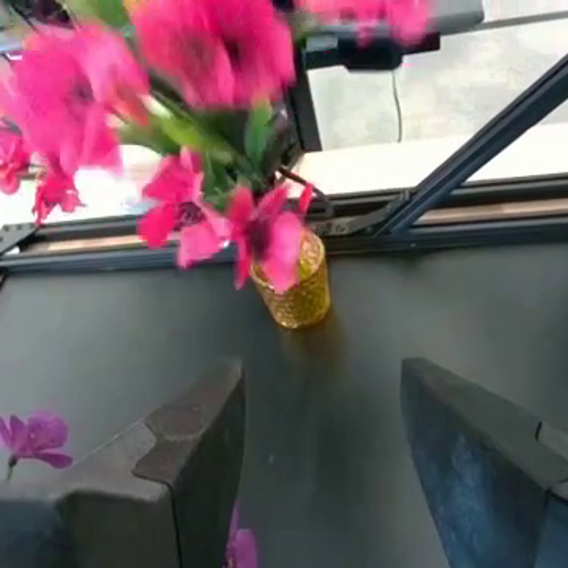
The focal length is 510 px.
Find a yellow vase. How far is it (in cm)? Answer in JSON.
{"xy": [297, 306], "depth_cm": 48.6}
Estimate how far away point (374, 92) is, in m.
2.36
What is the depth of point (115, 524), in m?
0.04
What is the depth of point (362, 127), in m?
2.21
